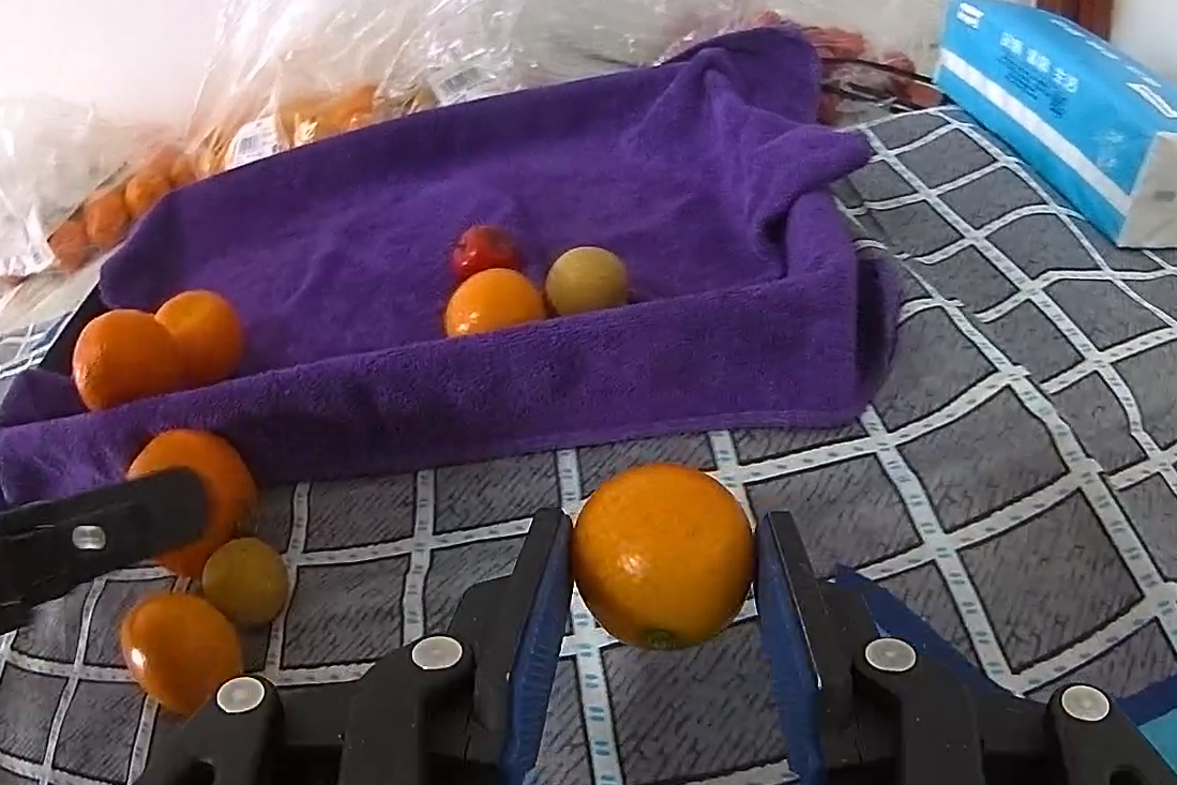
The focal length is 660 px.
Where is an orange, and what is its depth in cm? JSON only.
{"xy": [660, 548], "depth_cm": 10.5}
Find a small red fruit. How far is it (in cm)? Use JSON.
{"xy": [481, 248], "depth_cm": 22.5}
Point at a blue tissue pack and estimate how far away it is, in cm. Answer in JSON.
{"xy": [1142, 162], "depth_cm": 18.9}
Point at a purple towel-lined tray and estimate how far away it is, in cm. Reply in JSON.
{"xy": [695, 166], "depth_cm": 28.9}
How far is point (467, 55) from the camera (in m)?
0.33
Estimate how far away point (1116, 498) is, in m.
0.13
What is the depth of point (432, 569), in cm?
15.5
